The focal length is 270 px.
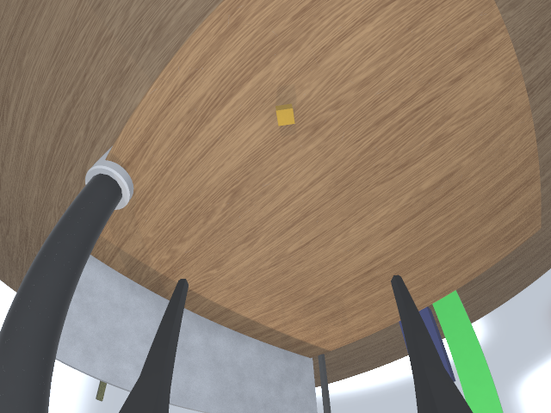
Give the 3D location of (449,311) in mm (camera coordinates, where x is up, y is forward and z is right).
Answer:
(-731, 1498, 1208)

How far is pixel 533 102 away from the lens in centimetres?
113.6

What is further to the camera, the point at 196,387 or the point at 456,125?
the point at 196,387

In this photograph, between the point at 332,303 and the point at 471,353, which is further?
the point at 471,353

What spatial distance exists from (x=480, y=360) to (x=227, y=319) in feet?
5.27

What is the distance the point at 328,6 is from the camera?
0.839ft

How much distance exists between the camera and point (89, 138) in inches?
51.28

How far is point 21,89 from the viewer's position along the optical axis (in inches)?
40.57

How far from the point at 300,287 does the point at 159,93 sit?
1.566 feet

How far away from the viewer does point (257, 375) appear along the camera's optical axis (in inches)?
26.37

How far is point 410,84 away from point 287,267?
0.40 m

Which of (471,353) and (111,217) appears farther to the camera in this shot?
(471,353)

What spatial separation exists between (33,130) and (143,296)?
1596 millimetres

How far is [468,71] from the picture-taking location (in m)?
0.29

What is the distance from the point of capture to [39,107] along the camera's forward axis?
1.13 metres

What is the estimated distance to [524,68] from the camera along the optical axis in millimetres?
1008

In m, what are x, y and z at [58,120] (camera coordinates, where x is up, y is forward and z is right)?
(0.524, 1.201, -1.317)
